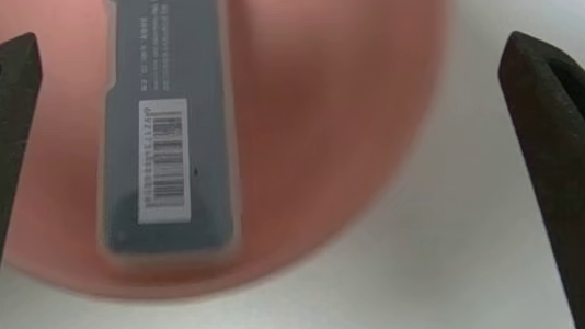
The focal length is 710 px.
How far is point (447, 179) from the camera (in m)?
0.250
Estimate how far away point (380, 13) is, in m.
0.212
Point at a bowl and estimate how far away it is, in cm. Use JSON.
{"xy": [322, 16], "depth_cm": 23.8}
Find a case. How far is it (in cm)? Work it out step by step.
Position in the image: (167, 67)
Edge pixels: (109, 70), (230, 70)
Size in pixels = 230 - 109 = 121 px
Physical size ≈ 3.4 cm
Depth = focal length * physical size / size in pixels = 710 * 3.4 / 121 = 20.0 cm
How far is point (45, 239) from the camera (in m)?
0.186
